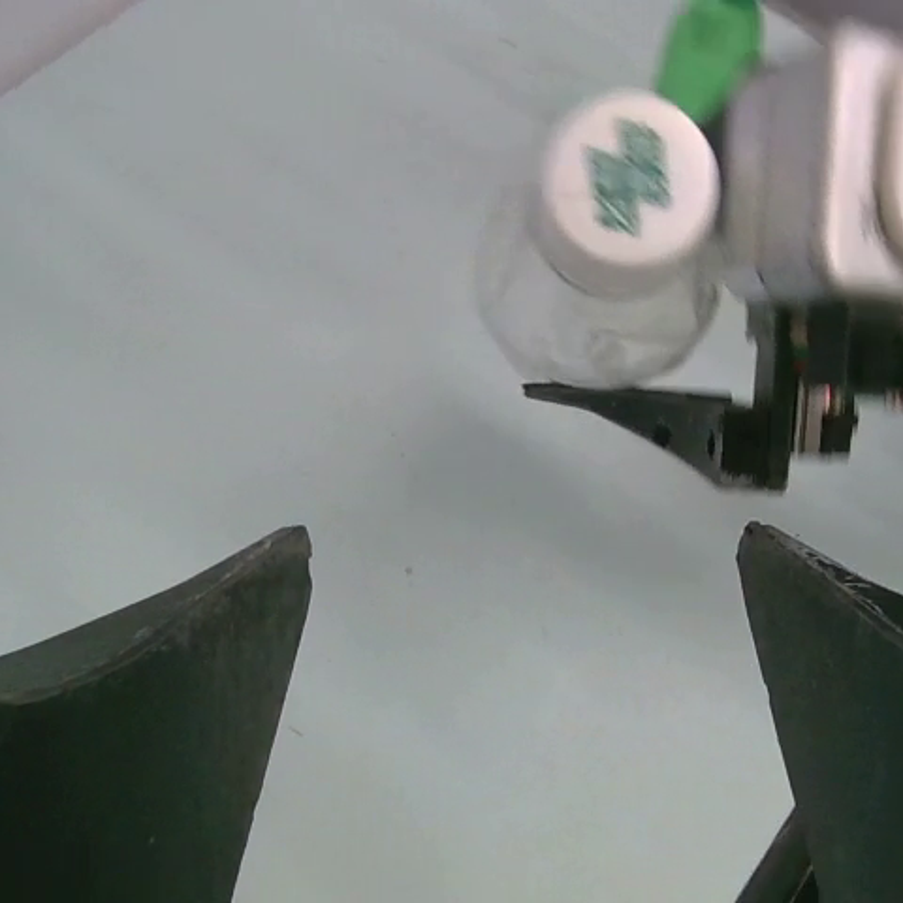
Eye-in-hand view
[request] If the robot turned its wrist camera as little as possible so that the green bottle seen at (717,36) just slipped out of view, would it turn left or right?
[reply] Left.
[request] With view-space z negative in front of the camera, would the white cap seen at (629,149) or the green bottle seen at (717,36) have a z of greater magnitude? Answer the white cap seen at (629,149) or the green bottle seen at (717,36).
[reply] The green bottle.
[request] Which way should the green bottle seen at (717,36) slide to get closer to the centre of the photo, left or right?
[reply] Left.
